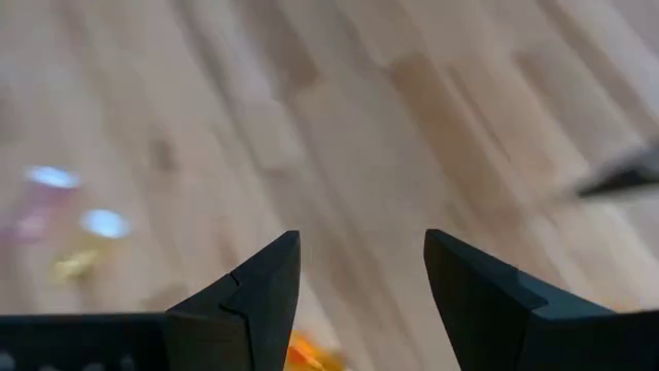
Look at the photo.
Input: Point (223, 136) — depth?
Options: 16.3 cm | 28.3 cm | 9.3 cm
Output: 28.3 cm
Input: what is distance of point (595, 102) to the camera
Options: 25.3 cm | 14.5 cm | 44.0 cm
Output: 25.3 cm
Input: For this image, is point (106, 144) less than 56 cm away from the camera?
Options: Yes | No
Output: Yes
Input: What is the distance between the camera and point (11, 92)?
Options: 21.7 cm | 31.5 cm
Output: 31.5 cm
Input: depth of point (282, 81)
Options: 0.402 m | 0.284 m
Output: 0.284 m
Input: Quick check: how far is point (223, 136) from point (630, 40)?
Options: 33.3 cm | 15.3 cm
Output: 33.3 cm
